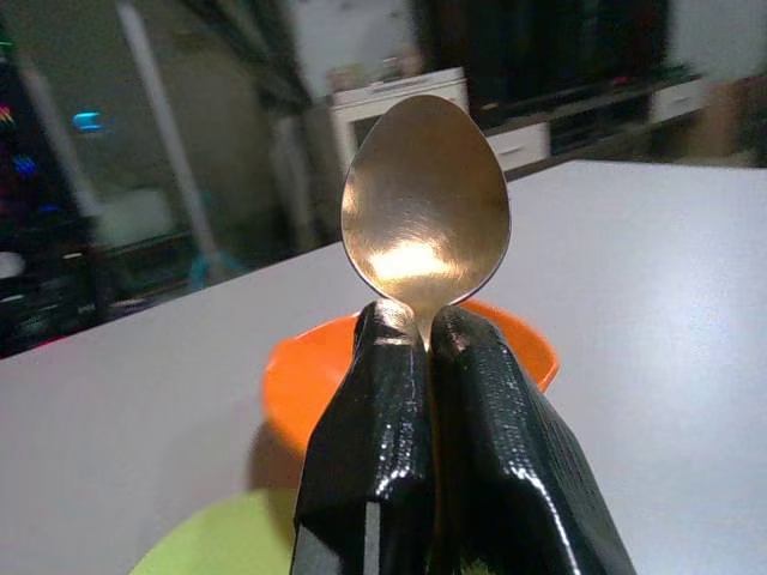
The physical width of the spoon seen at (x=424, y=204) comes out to 1.8 in.
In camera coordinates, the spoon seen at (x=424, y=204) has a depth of 4.8 in.
